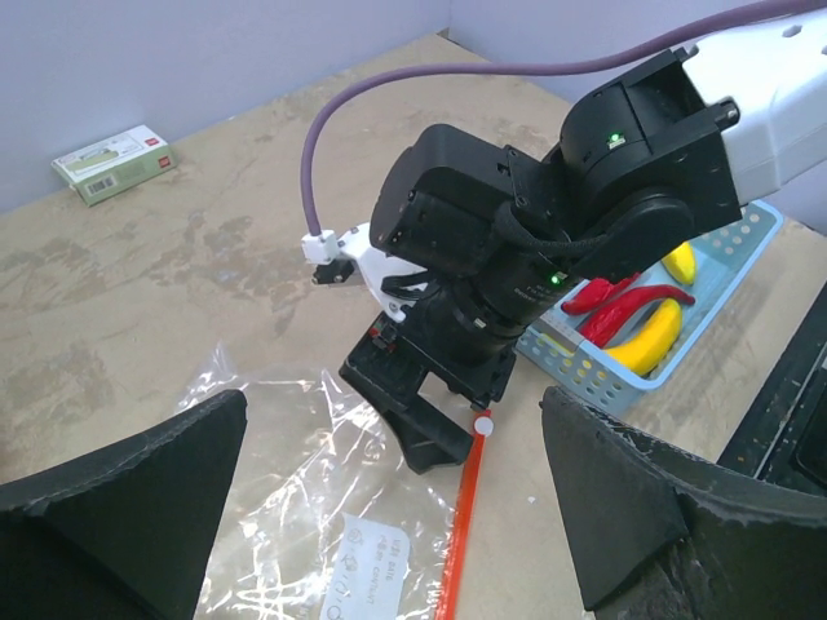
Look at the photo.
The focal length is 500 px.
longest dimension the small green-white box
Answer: Approximately 4.4 inches
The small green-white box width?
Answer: Approximately 2.5 inches
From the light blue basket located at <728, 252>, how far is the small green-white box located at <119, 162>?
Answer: Approximately 27.3 inches
